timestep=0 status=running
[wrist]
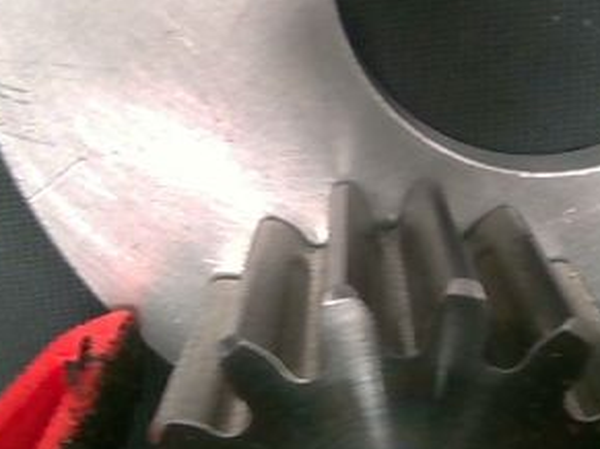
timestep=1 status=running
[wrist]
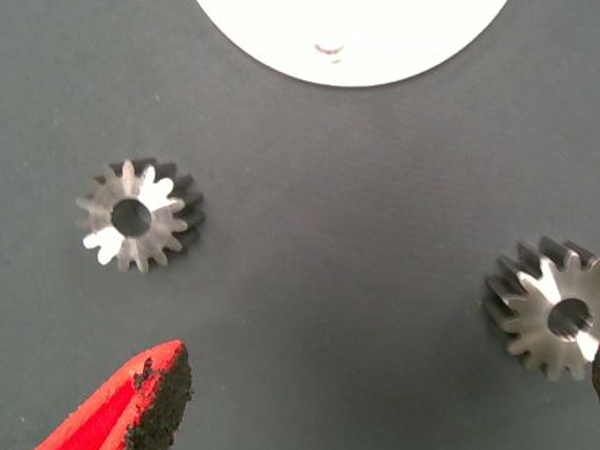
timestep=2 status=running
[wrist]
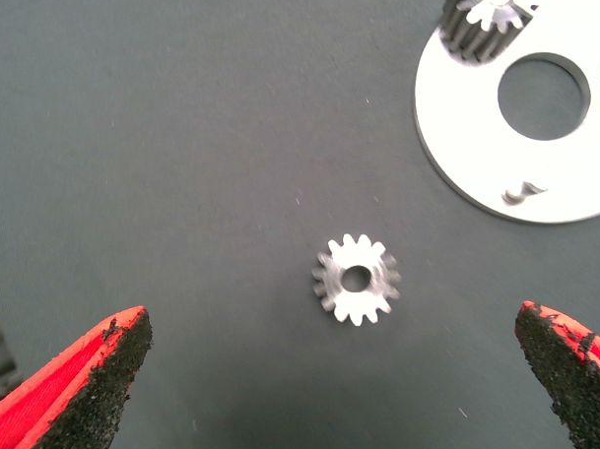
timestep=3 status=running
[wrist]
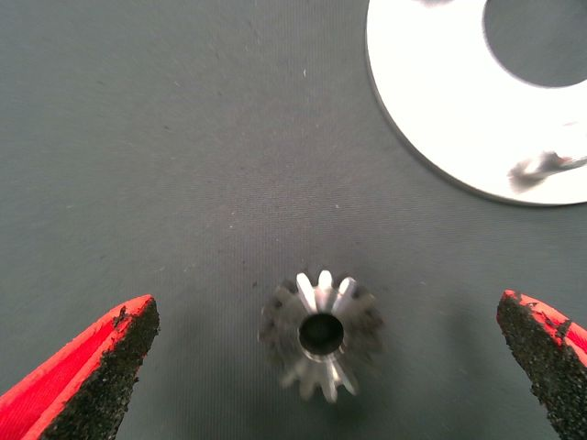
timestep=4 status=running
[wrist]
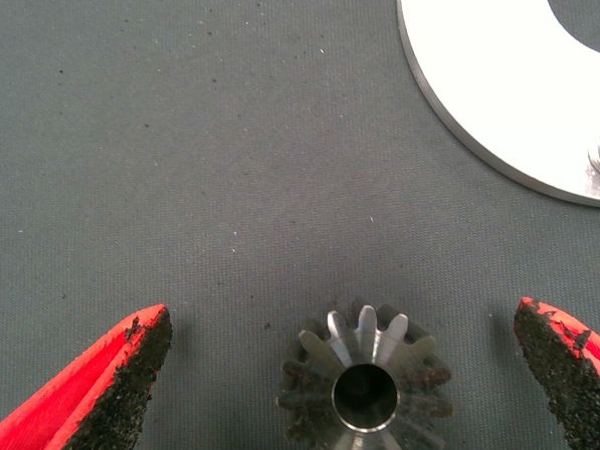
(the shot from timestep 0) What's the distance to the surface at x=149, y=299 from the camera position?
10.2 centimeters.

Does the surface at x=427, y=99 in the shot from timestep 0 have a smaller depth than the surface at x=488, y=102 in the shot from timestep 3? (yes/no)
Yes.

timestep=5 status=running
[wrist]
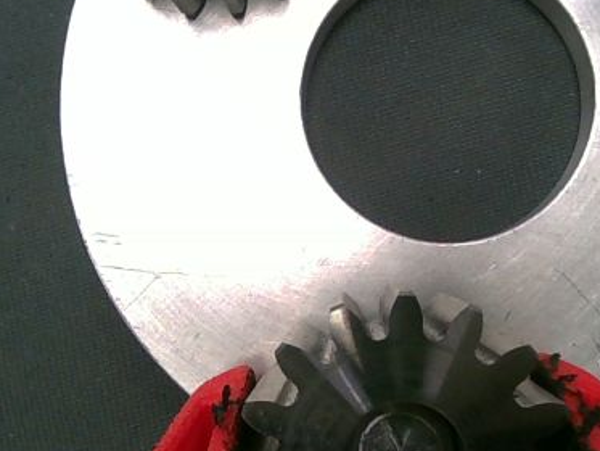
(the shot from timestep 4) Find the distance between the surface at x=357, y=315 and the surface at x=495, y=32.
9.5 centimeters.

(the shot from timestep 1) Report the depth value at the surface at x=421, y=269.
21.4 centimeters.

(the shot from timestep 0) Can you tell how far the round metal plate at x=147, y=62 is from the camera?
9.1 centimeters.

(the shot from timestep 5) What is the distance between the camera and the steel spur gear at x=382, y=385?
7.7 centimeters.

